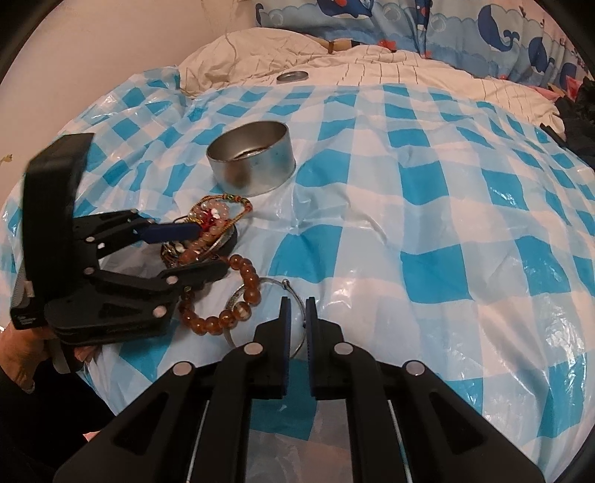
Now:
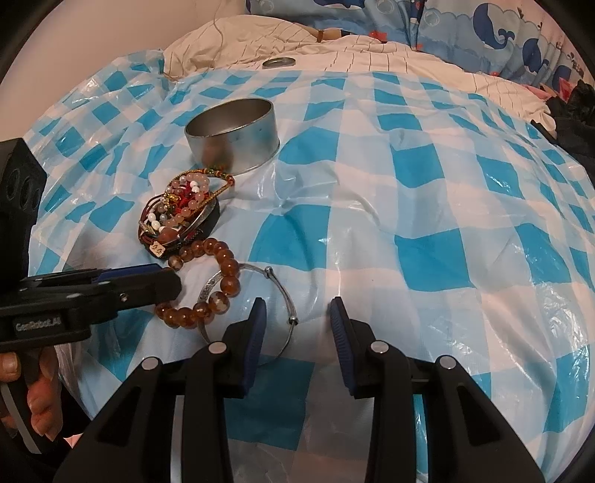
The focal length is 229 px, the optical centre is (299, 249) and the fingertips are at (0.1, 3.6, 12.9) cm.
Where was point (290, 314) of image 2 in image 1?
[303, 319]
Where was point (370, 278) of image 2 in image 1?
[376, 291]
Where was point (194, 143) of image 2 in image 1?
[215, 165]
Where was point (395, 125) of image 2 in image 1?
[404, 142]
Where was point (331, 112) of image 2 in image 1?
[343, 132]
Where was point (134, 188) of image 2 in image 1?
[159, 205]
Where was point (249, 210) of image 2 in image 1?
[269, 230]
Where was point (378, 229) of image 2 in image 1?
[385, 246]
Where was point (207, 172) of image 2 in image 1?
[227, 198]
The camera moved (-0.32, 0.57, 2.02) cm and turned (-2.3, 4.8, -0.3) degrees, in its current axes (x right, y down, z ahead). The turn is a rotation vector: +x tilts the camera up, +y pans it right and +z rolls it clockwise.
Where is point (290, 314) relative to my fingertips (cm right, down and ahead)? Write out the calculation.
Match in image 1: (303, 319)
Lens distortion: small
Without the rotation = (303, 319) rotated by (2.3, -4.8, 0.3) degrees = (284, 309)
Parallax in x = 284 − 290 = -6 px, too small to triangulate
Depth ≈ 12.2 cm
Right of the camera = (x − centre x) × depth ÷ focal length = (290 − 299) × 12.2 ÷ 229 = -0.5 cm
Down from the camera = (y − centre y) × depth ÷ focal length = (314 − 249) × 12.2 ÷ 229 = 3.5 cm
Offset = (right, down, depth) − fingertips = (-0.5, 3.5, 12.2) − (0.1, 3.6, 12.9) = (-0.6, -0.1, -0.7) cm
Between the fingers? yes
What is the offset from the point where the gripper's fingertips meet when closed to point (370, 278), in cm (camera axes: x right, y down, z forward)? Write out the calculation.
Match in image 1: (376, 291)
Lens distortion: small
Without the rotation = (376, 291) rotated by (2.3, -4.8, 0.3) degrees = (355, 281)
Parallax in x = 355 − 370 = -15 px
Pixels from centre = 355 − 299 = 56 px
Depth = (focal length × move right − pixels from centre × move ahead) ÷ parallax = (229 × (-0.32) − 56 × 2.02) ÷ (-15) = (-73.28 − 113.12) ÷ (-15) = -186.4 ÷ (-15) = 12.4 cm
Right of the camera ≈ 4.0 cm
Down from the camera ≈ 1.7 cm
Offset = (right, down, depth) − fingertips = (4.0, 1.7, 12.4) − (0.1, 3.6, 12.9) = (3.9, -1.9, -0.5) cm
Between the fingers? no
